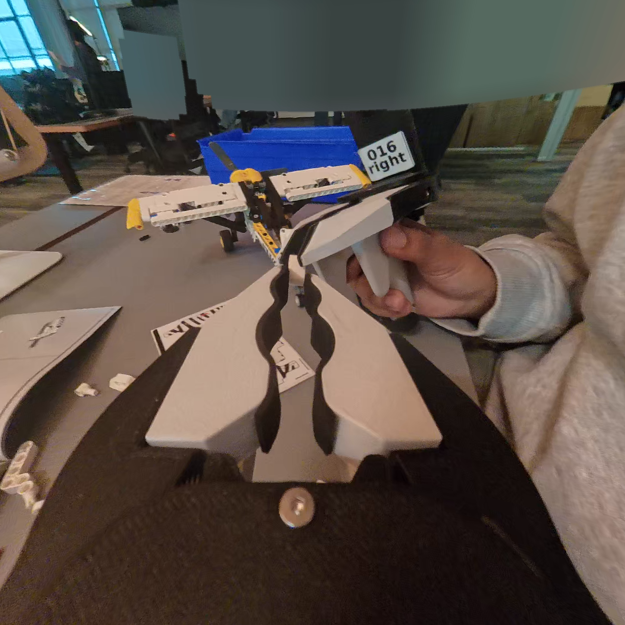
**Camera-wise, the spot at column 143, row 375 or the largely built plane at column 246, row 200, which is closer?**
The spot at column 143, row 375

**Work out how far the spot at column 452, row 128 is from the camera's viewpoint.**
230.8 cm

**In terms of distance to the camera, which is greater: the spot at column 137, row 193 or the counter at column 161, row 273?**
The spot at column 137, row 193

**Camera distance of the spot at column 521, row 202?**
246.0 cm

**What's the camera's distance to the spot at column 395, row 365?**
8.4 cm

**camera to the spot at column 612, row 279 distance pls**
18.8 cm

